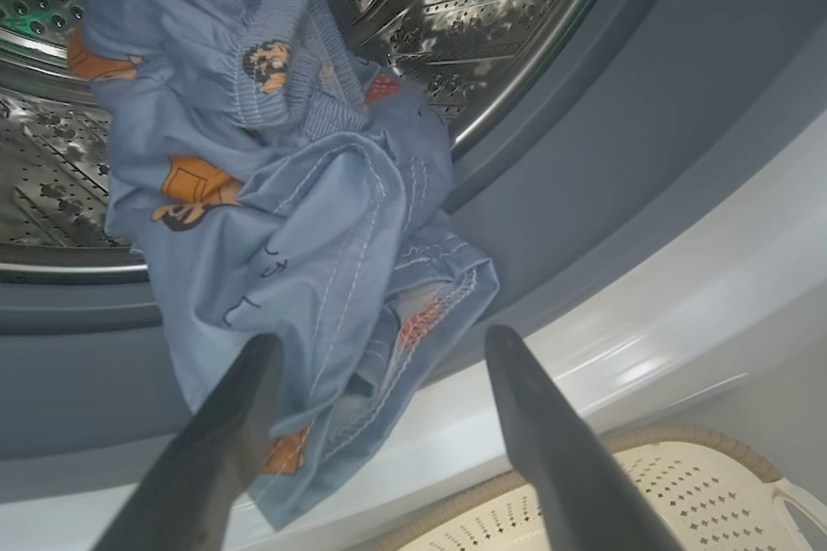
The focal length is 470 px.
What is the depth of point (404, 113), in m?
0.19
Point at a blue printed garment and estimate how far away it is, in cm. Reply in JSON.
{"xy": [318, 256], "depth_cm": 13.6}
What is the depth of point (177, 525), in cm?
6.3
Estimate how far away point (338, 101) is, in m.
0.17
